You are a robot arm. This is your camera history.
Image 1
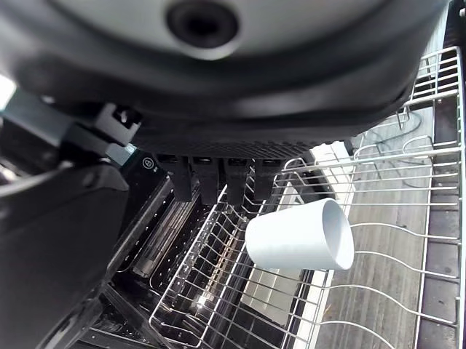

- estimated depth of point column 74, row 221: 6.7 cm
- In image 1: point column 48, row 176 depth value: 6.1 cm
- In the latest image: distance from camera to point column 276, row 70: 5.0 cm
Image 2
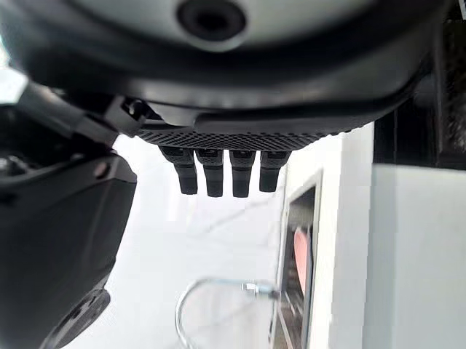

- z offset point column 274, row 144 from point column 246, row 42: 4.5 cm
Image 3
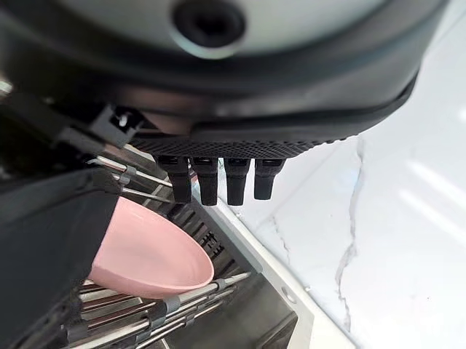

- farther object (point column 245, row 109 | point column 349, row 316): point column 349, row 316
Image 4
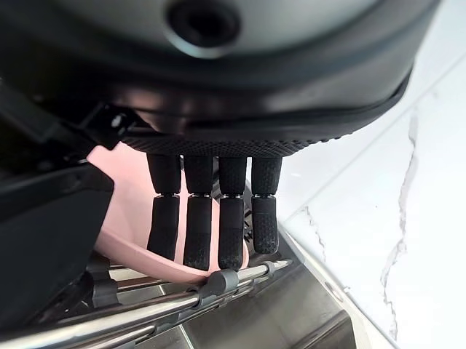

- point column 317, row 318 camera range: 24.9 cm
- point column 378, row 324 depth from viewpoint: 36.2 cm
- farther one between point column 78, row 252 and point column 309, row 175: point column 309, row 175
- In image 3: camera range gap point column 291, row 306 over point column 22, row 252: 26.6 cm
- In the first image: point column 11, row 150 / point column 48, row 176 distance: 1.2 cm
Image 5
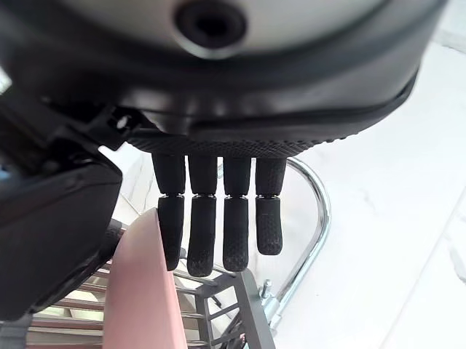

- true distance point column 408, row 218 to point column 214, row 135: 44.0 cm
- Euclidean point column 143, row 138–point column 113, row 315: 7.4 cm
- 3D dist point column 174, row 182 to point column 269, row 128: 7.6 cm
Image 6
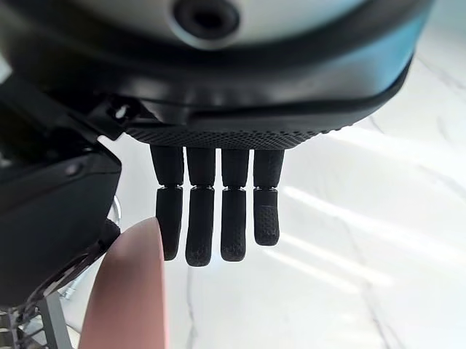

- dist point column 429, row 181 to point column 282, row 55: 59.4 cm
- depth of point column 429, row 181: 47.2 cm
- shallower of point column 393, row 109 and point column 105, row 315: point column 105, row 315
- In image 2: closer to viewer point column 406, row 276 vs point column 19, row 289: point column 19, row 289
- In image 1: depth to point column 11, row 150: 6.0 cm
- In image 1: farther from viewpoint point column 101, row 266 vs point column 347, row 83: point column 101, row 266
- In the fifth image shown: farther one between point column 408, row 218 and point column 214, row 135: point column 408, row 218
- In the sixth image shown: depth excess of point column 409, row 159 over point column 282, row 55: 43.7 cm
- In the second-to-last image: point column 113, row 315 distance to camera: 9.1 cm
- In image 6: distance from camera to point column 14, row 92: 6.3 cm
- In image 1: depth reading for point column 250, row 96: 5.6 cm
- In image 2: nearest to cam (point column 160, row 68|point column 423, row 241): point column 160, row 68
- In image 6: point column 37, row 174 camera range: 6.5 cm
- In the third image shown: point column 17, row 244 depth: 4.9 cm
